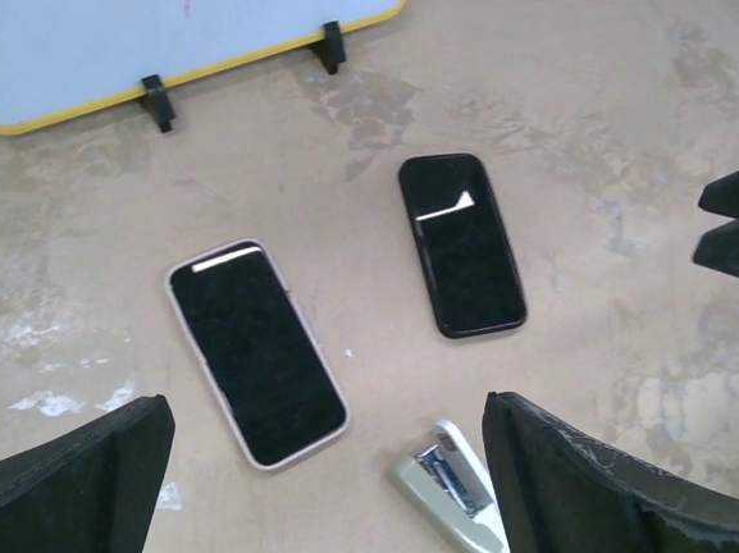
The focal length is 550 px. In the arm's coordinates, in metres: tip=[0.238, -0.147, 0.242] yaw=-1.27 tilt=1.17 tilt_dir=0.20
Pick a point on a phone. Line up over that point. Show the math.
Phone: pixel (464, 250)
Going straight down, the gripper lands at: (262, 461)
Gap right in the picture: about 0.147 m
Gap up in the picture: about 0.162 m
Picture right, in the arm's axes = (cos(yaw), sin(yaw)) = (cos(-1.27), sin(-1.27)) = (0.296, -0.955)
Picture up, in the arm's axes = (-sin(yaw), cos(yaw)) = (0.955, 0.296)
Move = gap right * picture right + gap up * picture up = 0.147 * (0.296, -0.955) + 0.162 * (0.955, 0.296) = (0.198, -0.092) m
New position = tip + move = (0.238, -0.147) + (0.198, -0.092) = (0.436, -0.239) m
Distance to move = sqrt(0.198^2 + (-0.092)^2) = 0.218 m
Lined up already (within 0.02 m)? 0.218 >= 0.02, so no
